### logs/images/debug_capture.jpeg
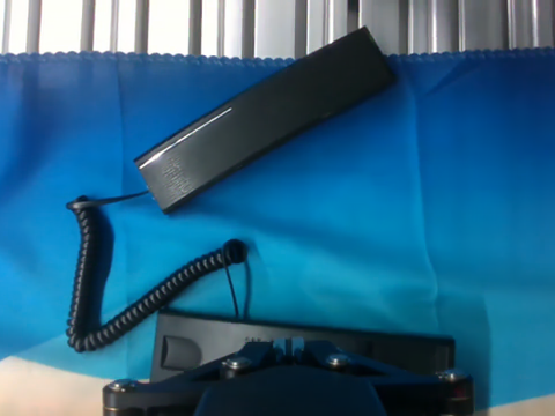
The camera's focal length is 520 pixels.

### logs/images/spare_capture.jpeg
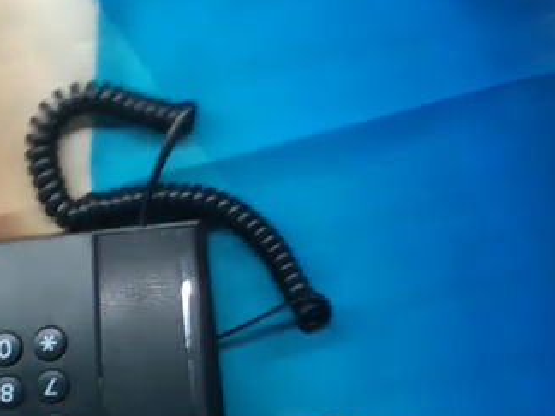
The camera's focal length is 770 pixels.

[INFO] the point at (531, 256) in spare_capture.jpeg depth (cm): 33.1
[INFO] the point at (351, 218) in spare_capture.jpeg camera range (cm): 32.4
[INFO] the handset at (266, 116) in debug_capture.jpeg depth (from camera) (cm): 35.9
